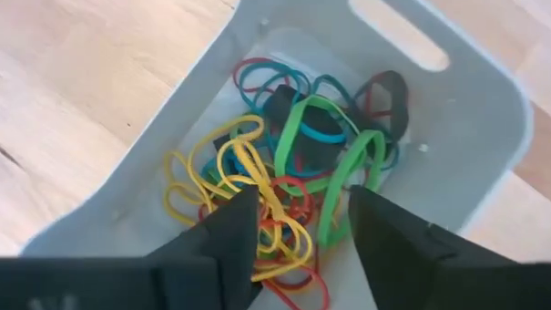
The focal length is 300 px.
- Of the two, the bin at (474, 127) and the spot at pixel (232, 280), which one is farther back?
(A) the spot at pixel (232, 280)
(B) the bin at (474, 127)
- (B)
- In this picture, how far from the camera is the spot at pixel (127, 161)?
(A) 1.5 cm
(B) 3.1 cm
(C) 14.0 cm
(D) 6.6 cm
- (C)
- Give an estimate of the distance between the spot at pixel (127, 161) and the bin at (474, 127).
(A) 16.7 cm
(B) 35.4 cm
(C) 24.3 cm
(D) 51.6 cm
- (A)
- Would you say the spot at pixel (27, 204) sits under 40 cm away from the camera?
(A) No
(B) Yes
- (B)
- What's the camera's distance to the spot at pixel (360, 205)?
(A) 15.0 cm
(B) 24.4 cm
(C) 9.3 cm
(D) 39.6 cm
- (C)
- Camera distance of the spot at pixel (197, 121)?
(A) 18.8 cm
(B) 39.7 cm
(C) 4.2 cm
(D) 8.9 cm
- (A)
